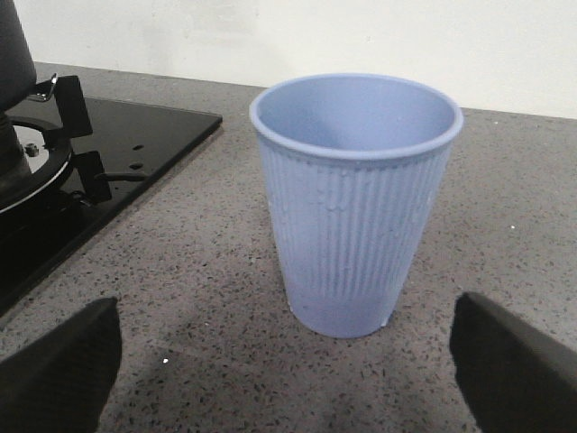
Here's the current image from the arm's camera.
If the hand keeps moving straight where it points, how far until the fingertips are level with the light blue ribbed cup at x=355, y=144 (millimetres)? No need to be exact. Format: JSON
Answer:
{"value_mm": 123}
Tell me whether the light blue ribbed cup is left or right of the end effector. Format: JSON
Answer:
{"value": "right"}
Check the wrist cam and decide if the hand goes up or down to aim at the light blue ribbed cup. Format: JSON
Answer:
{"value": "up"}
